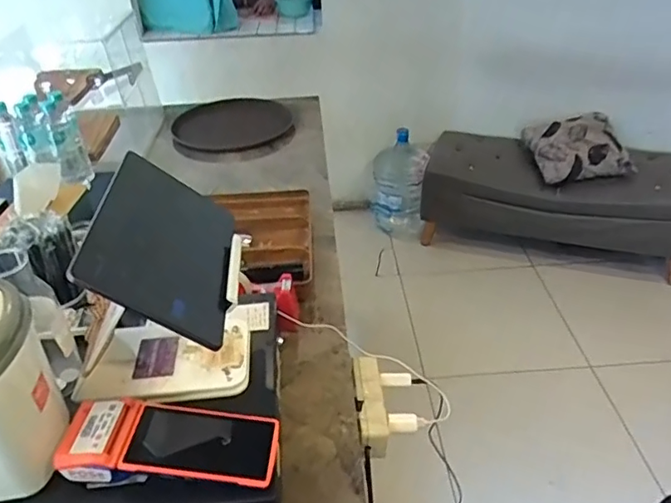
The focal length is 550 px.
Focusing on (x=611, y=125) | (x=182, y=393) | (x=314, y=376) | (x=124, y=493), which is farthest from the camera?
(x=611, y=125)

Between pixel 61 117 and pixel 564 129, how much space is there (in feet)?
6.254

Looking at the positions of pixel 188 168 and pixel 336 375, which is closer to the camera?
pixel 336 375

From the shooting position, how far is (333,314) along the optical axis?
3.061ft

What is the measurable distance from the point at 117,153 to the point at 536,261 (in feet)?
6.082

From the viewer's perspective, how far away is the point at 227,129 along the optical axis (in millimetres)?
1540

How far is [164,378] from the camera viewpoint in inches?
26.54

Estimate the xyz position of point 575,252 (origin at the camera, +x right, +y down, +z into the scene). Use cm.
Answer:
(106.9, 0.6, 246.0)

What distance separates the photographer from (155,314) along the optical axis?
51.0 cm

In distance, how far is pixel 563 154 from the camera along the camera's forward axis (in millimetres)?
2299

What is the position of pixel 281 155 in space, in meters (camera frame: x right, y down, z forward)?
(-0.140, -0.250, 1.443)

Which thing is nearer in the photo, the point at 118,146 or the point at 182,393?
the point at 182,393

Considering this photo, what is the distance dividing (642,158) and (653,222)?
363 millimetres

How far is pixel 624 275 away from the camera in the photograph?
2.443m

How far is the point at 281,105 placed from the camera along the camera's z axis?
5.252 ft

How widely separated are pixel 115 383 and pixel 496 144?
205.7 cm

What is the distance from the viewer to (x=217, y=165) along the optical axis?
4.487 feet

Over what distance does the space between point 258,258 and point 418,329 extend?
129.7cm

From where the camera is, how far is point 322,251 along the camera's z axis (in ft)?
3.524

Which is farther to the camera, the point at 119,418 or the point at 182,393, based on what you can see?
the point at 182,393

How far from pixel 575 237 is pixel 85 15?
209.9 cm

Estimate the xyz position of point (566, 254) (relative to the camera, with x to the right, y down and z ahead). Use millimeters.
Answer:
(1031, 13, 2466)

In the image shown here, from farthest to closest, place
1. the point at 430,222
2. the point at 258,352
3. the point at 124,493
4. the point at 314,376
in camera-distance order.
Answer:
the point at 430,222 → the point at 314,376 → the point at 258,352 → the point at 124,493
